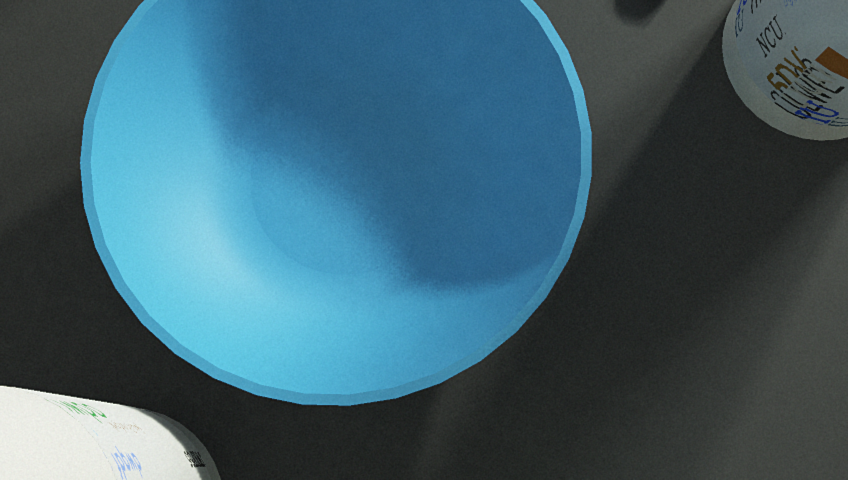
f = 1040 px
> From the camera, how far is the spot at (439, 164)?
approximately 334mm
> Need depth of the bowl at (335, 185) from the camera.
approximately 333mm
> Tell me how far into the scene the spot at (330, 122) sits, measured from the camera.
approximately 337mm
